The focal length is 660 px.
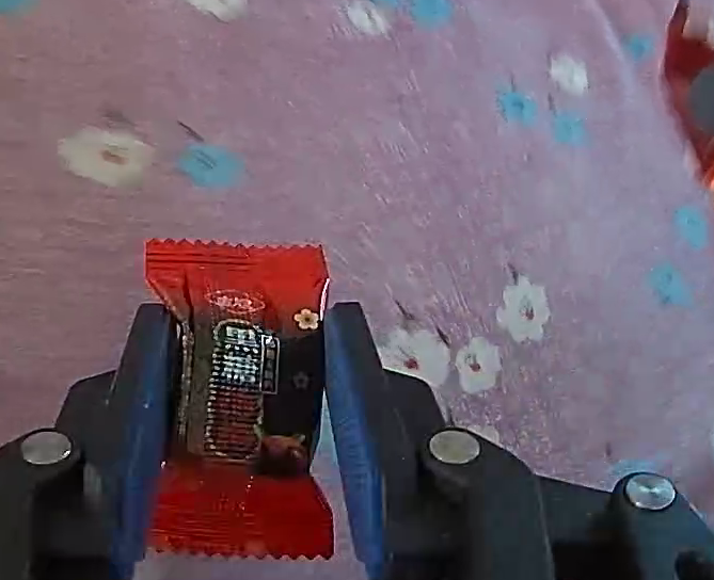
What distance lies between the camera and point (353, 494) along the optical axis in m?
0.09

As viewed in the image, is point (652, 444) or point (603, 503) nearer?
point (603, 503)

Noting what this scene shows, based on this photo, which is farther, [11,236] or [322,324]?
[11,236]

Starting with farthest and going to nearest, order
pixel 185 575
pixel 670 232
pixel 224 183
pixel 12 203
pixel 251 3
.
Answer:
pixel 670 232, pixel 251 3, pixel 224 183, pixel 12 203, pixel 185 575

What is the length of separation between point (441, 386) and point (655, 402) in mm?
93

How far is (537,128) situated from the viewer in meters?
0.28

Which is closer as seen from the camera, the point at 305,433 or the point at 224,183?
the point at 305,433

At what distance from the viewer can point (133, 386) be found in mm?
90

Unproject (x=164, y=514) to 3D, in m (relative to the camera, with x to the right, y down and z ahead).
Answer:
(-0.031, 0.040, 0.105)

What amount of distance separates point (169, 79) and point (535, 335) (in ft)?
0.50

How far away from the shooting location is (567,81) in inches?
12.03

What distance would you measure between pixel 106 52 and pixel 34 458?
17.3 cm

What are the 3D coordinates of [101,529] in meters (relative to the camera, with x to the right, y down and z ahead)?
(-0.028, 0.029, 0.069)

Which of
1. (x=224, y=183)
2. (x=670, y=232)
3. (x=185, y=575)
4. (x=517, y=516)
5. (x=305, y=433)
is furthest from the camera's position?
(x=670, y=232)

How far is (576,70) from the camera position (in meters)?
0.31

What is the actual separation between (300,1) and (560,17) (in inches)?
6.44

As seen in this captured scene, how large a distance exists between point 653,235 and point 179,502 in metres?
0.24

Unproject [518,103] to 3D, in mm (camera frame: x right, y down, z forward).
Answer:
(73, -80, 279)

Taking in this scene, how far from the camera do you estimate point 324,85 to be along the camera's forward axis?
0.779 feet

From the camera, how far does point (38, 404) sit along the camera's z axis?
147mm

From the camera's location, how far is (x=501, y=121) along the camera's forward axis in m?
0.27

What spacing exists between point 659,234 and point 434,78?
0.12m

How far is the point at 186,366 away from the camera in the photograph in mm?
110
